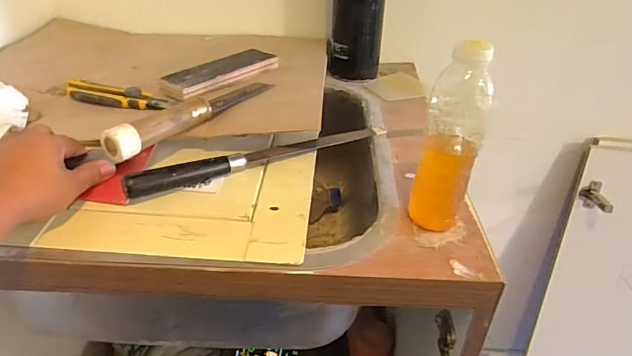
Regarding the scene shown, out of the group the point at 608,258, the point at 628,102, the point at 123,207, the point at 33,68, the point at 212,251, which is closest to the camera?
the point at 212,251

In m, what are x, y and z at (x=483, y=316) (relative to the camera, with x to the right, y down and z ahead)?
(0.155, 0.128, 0.416)

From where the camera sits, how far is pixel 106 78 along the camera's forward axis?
2.270 feet

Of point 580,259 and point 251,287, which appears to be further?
point 580,259

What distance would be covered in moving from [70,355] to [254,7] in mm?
794

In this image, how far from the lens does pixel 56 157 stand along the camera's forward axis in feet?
1.367

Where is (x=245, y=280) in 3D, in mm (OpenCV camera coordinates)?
(-64, 94, 410)

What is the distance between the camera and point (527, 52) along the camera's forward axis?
3.351ft

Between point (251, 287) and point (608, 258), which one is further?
point (608, 258)

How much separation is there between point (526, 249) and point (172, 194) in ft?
3.115

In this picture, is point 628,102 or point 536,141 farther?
point 536,141

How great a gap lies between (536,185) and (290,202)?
0.762 m

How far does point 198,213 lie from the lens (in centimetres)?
45.0

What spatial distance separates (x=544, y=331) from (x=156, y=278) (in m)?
1.007

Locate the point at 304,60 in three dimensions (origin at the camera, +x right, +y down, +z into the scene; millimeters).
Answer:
(-19, -194, 742)

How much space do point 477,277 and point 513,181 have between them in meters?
0.760

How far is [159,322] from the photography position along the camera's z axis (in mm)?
481

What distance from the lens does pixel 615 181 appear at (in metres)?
0.888

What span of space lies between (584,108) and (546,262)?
1.271 feet

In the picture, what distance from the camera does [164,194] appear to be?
466 mm

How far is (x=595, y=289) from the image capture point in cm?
101.5

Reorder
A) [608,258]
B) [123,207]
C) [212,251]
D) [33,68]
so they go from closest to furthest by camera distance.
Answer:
1. [212,251]
2. [123,207]
3. [33,68]
4. [608,258]

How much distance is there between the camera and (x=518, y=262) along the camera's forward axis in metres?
1.136
